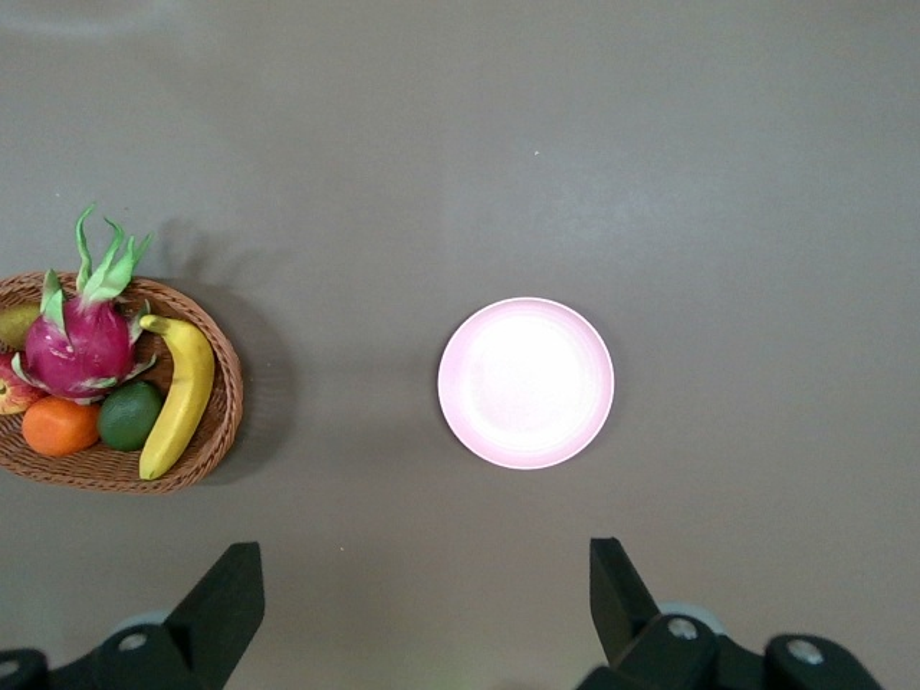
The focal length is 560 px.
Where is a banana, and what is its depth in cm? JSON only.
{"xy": [193, 355], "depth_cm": 60.2}
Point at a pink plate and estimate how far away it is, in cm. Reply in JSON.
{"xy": [525, 374], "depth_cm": 63.4}
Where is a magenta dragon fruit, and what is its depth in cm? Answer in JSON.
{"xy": [78, 355], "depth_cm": 55.4}
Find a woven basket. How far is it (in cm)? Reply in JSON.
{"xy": [101, 467], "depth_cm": 64.2}
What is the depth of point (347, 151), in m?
0.623
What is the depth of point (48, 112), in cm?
63.8
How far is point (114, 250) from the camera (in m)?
0.557
